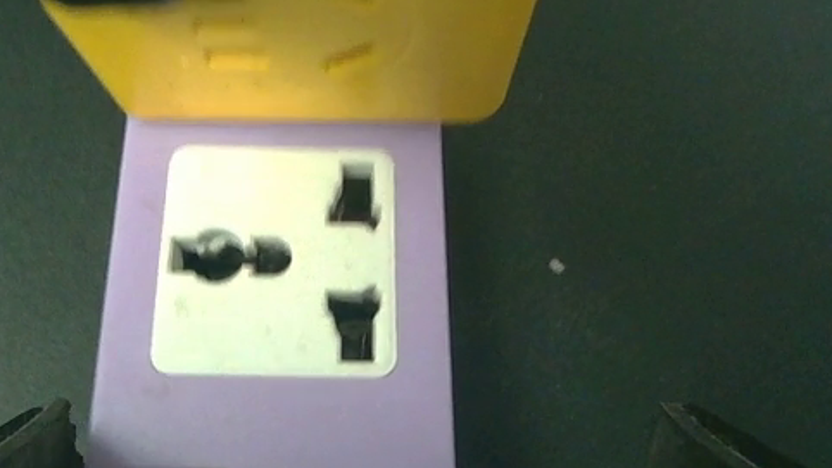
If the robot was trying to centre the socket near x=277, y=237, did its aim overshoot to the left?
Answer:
no
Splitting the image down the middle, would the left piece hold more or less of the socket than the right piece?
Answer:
more
